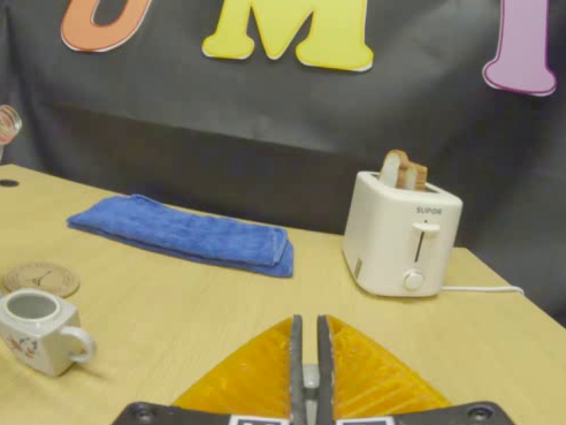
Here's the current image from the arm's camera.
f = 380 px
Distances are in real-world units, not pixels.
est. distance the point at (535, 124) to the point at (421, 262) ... 40 cm
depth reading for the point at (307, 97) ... 68 cm
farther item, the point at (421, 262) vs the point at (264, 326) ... the point at (421, 262)
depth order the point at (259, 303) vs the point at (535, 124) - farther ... the point at (535, 124)
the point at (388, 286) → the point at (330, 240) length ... 25 cm
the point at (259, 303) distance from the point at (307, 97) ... 45 cm
